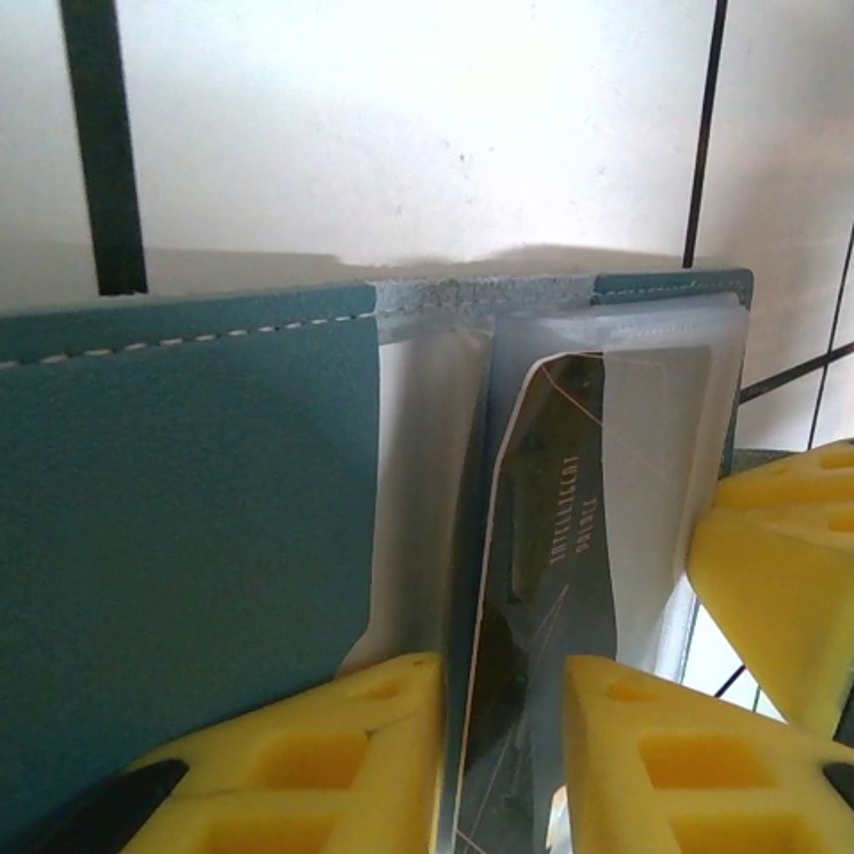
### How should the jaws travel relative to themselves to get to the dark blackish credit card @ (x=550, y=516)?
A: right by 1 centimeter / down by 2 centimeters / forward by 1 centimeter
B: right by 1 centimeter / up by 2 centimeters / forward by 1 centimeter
B

